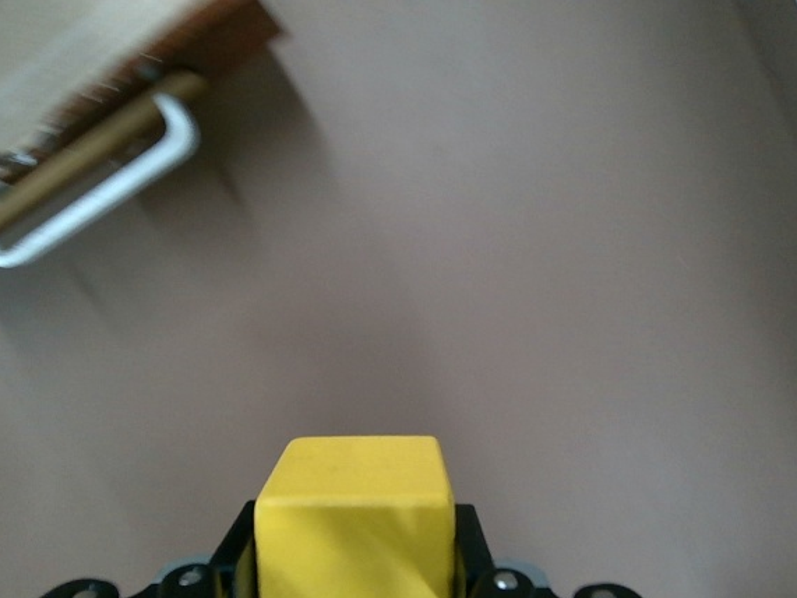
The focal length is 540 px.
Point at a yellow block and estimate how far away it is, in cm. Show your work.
Pixel: (355, 514)
Opposite edges: (257, 553), (452, 553)
Span in the image = 452 - 257 = 195 px
Actual span ≈ 4.9 cm
Distance from the camera = focal length · actual span / span in the image = 540 · 4.9 / 195 = 13.6 cm
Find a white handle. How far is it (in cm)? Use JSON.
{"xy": [177, 146], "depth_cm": 36.3}
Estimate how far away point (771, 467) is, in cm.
49.3
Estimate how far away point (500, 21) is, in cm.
44.9
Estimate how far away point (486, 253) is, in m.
0.48
